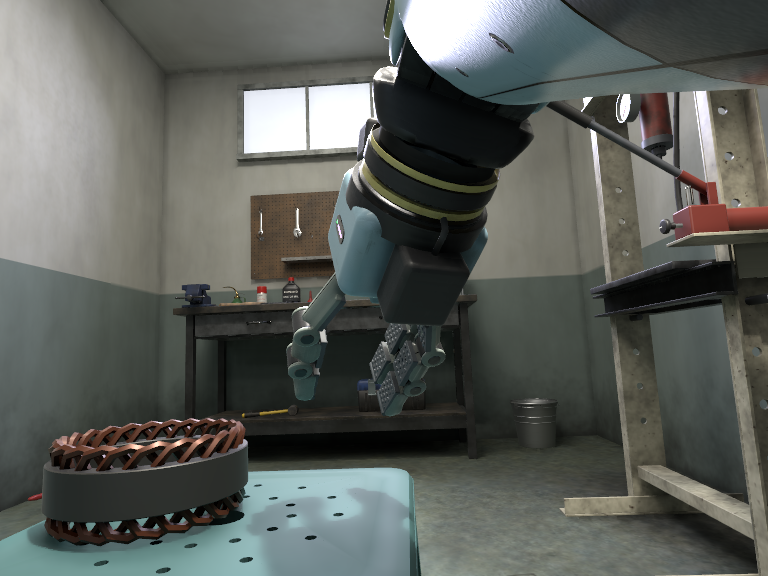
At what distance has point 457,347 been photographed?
122.95 inches

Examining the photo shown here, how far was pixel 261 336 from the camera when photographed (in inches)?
109.43

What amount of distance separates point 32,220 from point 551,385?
3031 millimetres

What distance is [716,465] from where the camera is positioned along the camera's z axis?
189.9 cm

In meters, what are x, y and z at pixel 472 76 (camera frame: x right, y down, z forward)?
(0.020, -0.047, 0.107)

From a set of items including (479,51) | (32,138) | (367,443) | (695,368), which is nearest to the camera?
(479,51)

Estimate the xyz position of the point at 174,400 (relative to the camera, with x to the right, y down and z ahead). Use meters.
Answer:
(-1.419, 0.762, 3.260)

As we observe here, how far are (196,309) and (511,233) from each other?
207.6 cm

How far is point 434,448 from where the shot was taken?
2.90m

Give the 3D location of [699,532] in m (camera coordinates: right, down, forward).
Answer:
(0.964, 0.747, 1.472)

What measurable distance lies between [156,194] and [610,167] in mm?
2912

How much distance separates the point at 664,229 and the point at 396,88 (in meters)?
1.08

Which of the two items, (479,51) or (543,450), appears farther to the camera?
(543,450)

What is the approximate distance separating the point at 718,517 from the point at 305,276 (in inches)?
101.75

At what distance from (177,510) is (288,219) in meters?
3.20

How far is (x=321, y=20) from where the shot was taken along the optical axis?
10.084 feet

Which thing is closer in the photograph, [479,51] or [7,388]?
[479,51]

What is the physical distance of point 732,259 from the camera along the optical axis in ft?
3.66

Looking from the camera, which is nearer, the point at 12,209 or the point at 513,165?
the point at 12,209

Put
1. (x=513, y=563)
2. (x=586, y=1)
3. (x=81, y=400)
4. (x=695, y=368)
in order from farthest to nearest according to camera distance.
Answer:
(x=81, y=400), (x=695, y=368), (x=513, y=563), (x=586, y=1)

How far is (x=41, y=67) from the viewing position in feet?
7.65

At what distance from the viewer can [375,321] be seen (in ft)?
8.85

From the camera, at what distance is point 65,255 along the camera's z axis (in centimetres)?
243.7
